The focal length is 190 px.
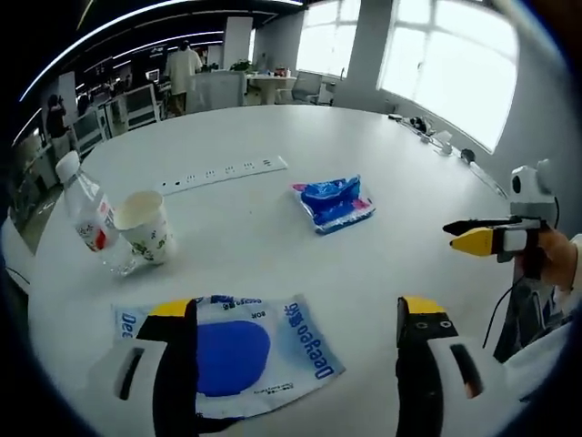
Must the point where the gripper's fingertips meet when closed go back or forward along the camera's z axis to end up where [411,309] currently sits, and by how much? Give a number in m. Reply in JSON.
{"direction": "back", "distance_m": 0.047}

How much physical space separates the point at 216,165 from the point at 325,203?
0.825ft

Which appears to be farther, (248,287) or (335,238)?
(335,238)

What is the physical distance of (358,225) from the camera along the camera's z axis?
1.017 ft

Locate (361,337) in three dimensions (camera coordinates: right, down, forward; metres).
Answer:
(0.073, 0.138, 0.179)

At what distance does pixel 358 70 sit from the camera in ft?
6.975

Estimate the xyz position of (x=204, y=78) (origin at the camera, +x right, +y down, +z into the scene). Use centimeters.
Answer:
(-68.9, -102.0, 102.4)

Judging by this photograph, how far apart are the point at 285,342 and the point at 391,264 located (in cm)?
19.2

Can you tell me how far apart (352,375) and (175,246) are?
0.277m

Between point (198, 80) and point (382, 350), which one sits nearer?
point (382, 350)

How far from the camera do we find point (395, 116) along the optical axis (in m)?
1.163

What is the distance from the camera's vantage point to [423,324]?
2.52 inches

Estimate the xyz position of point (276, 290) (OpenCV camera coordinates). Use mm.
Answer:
(-24, 87, 212)

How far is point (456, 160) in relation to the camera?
81.5cm

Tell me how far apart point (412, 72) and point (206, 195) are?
2.641 m

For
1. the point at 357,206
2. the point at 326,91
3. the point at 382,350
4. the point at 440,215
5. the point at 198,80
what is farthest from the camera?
the point at 326,91

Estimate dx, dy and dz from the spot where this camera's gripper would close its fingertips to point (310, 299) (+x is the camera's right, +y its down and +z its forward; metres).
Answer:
(0.018, 0.047, 0.085)

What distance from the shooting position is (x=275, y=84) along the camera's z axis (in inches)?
105.63

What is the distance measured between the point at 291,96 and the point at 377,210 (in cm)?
296.8

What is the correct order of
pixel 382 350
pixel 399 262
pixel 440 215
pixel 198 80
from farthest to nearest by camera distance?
pixel 198 80 → pixel 440 215 → pixel 399 262 → pixel 382 350

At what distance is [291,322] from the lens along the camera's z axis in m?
0.166

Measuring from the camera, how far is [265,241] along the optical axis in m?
0.262

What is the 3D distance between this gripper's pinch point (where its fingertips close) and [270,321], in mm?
75

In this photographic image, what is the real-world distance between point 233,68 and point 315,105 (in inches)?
67.19

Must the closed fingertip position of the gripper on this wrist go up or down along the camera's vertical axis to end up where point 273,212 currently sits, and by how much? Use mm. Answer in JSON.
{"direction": "up", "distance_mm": 57}

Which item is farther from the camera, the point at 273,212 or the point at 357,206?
the point at 357,206

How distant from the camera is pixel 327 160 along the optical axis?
455mm
